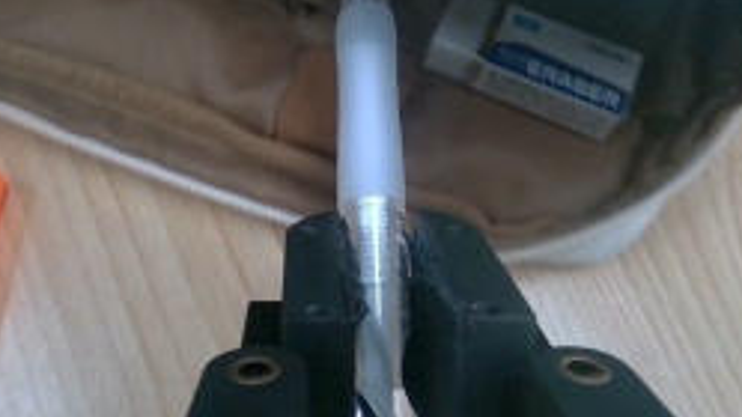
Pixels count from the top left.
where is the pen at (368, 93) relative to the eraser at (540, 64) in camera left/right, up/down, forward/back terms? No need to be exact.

4 centimeters left, 1 centimeter down, 4 centimeters back.

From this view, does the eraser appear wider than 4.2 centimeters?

No.

